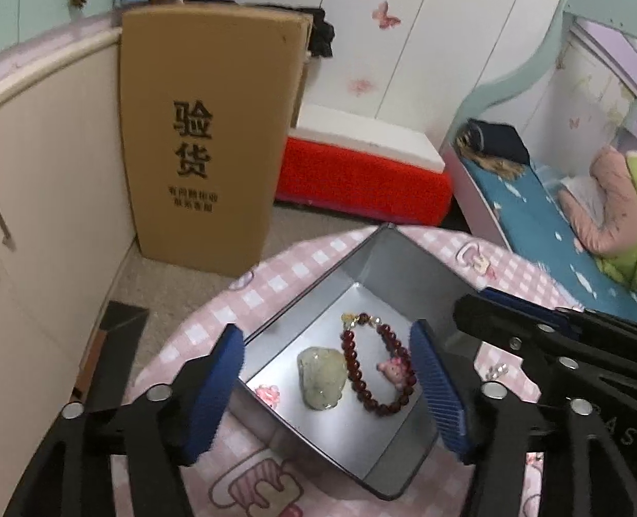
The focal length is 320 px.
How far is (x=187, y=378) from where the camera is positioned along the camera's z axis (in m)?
0.081

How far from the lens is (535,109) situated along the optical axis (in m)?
1.251

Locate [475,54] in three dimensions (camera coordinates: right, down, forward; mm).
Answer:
(715, -935, 1102)

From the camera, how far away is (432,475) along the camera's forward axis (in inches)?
6.41

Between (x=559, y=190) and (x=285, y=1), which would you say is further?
(x=559, y=190)

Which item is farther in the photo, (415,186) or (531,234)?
(415,186)

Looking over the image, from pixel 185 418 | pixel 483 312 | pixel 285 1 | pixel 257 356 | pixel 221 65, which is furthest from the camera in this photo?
pixel 285 1

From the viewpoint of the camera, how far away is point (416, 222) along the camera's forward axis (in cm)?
139.3

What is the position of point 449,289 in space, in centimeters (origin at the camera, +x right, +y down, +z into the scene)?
(8.9, 2.2, 20.4)

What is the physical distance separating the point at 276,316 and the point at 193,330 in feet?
0.278

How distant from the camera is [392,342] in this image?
22.3 centimetres

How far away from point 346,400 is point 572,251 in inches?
52.78

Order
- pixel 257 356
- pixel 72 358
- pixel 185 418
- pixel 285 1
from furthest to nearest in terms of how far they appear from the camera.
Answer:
pixel 285 1 > pixel 72 358 > pixel 257 356 > pixel 185 418

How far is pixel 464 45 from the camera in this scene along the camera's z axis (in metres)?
1.082

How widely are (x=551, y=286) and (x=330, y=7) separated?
1.288 m

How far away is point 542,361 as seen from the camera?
0.081 metres

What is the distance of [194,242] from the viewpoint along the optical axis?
38.64 inches

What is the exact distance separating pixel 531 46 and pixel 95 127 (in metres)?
1.765

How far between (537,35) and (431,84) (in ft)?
2.137

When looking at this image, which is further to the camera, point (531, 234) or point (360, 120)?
point (360, 120)

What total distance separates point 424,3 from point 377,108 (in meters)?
0.566

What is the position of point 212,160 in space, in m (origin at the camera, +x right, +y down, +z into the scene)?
(-0.277, -0.253, 0.770)

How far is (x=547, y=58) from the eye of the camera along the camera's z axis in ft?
3.334
